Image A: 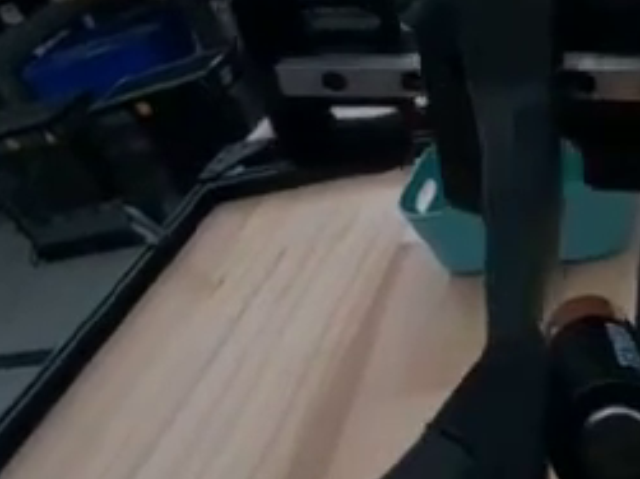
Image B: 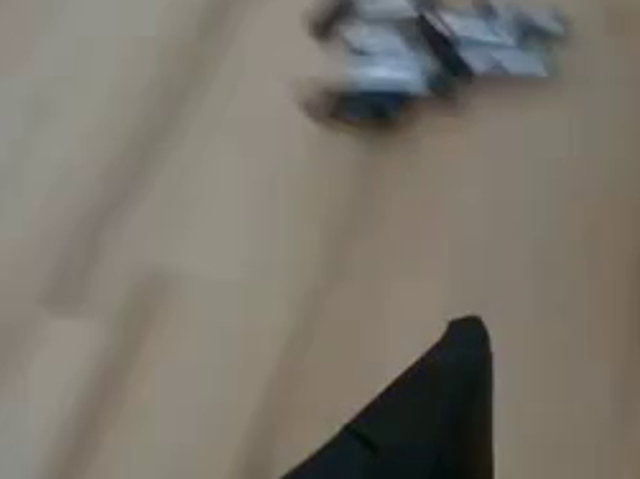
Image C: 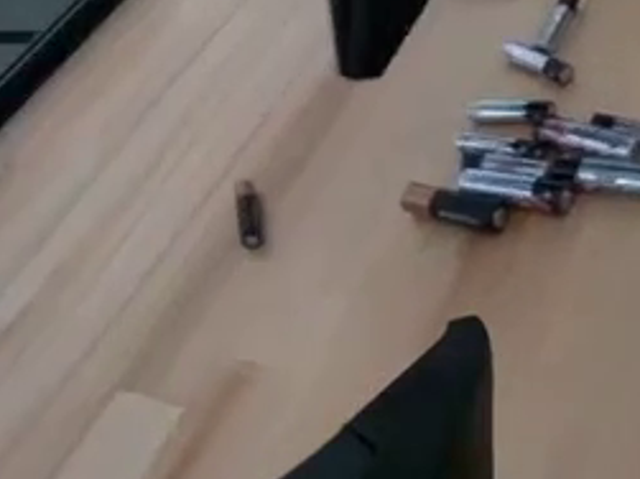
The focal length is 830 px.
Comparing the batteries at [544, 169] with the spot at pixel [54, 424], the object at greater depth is the spot at pixel [54, 424].
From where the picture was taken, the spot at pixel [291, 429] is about 0.32 meters away.
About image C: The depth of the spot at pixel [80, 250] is 0.47 meters.
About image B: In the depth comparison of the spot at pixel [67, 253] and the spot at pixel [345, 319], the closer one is the spot at pixel [345, 319].
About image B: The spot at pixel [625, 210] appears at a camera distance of 0.29 meters.
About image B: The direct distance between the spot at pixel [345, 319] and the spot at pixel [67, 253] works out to 0.16 meters.
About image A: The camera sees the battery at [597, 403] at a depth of 0.08 meters.
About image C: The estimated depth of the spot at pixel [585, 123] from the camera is 0.34 meters.
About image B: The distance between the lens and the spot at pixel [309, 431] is 0.30 meters.
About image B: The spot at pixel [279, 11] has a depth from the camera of 0.44 meters.
